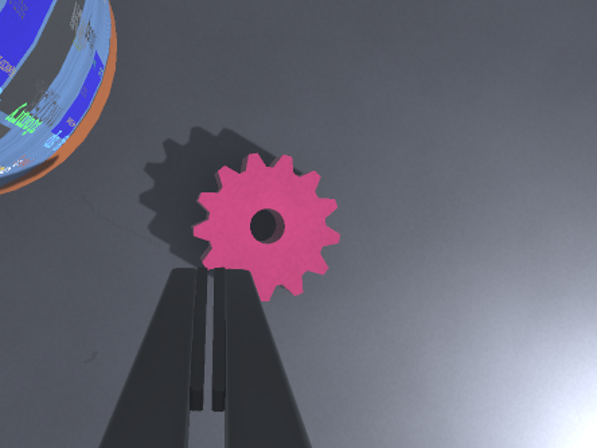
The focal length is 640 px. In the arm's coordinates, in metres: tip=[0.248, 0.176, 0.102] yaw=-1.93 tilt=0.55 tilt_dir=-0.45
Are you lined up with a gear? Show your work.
Gear: at (291, 224)
Spot straight below the gripper: (200, 257)
Gap right in the picture ≈ 0.018 m
Gap up in the picture ≈ 0.009 m
Picture right, in the arm's axes = (cos(yaw), sin(yaw)) = (cos(-1.93), sin(-1.93)) = (-0.352, -0.936)
Picture up, in the arm's axes = (-sin(yaw), cos(yaw)) = (0.936, -0.352)
Move = gap right * picture right + gap up * picture up = 0.018 * (-0.352, -0.936) + 0.009 * (0.936, -0.352) = (0.002, -0.020) m
Goal = tip + move = (0.248, 0.176) + (0.002, -0.020) = (0.250, 0.156) m
Distance to move = sqrt(0.002^2 + (-0.020)^2) = 0.02010 m
Lined up (within 0.02 m)? 0.02010 >= 0.02, so no
